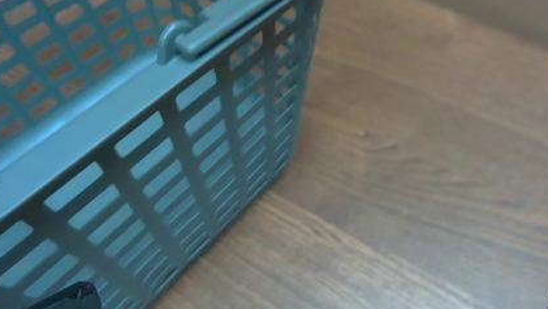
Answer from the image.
Range to point [415, 88]? Roughly is fine.
approximately 20 inches

Camera-to-point [514, 170] range? Roughly is fine.
approximately 18 inches

Quick check: how far is point [234, 232] from point [514, 170]? Roughly is fine.
approximately 12 inches

Please verify whether the lens is less than 9.5 inches from point [195, 76].
yep

